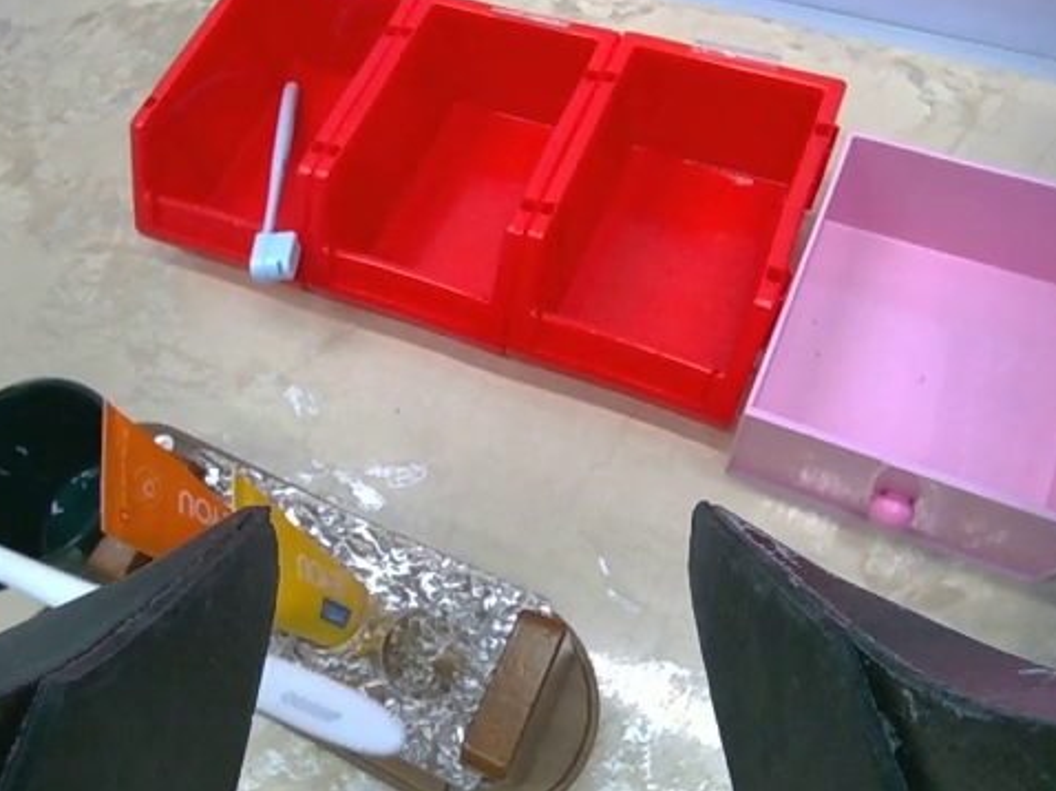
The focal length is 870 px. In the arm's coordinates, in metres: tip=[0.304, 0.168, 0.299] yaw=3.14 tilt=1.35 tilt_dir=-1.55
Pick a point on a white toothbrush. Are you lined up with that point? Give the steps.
White toothbrush: at (317, 705)
Spot straight below the gripper: (567, 729)
Error right in the image: about -0.058 m
Error up in the image: about -0.014 m (measured parallel to the ground, though from here the point appears above the landing spot)
Image right, in the arm's axes = (cos(yaw), sin(yaw)) = (cos(3.14), sin(3.14)) = (-1.000, 0.002)
Image up, in the arm's axes = (-sin(yaw), cos(yaw)) = (-0.002, -1.000)
Move = error right * image right + error up * image up = -0.058 * (-1.000, 0.002) + (-0.014) * (-0.002, -1.000) = (0.058, 0.014) m
Target = tip + move = (0.304, 0.168) + (0.058, 0.014) = (0.362, 0.182) m
Distance to move = sqrt(0.058^2 + 0.014^2) = 0.060 m
Lined up (within 0.02 m)? 0.060 >= 0.02, so no
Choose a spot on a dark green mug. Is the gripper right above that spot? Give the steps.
Dark green mug: at (16, 471)
Spot straight below the gripper: (567, 729)
Error right in the image: about -0.252 m
Error up in the image: about 0.114 m
Image right, in the arm's axes = (cos(yaw), sin(yaw)) = (cos(3.14), sin(3.14)) = (-1.000, 0.002)
Image up, in the arm's axes = (-sin(yaw), cos(yaw)) = (-0.002, -1.000)
Move = error right * image right + error up * image up = -0.252 * (-1.000, 0.002) + 0.114 * (-0.002, -1.000) = (0.252, -0.115) m
Target = tip + move = (0.304, 0.168) + (0.252, -0.115) = (0.556, 0.053) m
Distance to move = sqrt(0.252^2 + (-0.115)^2) = 0.277 m
Lined up (within 0.02 m)? 0.277 >= 0.02, so no
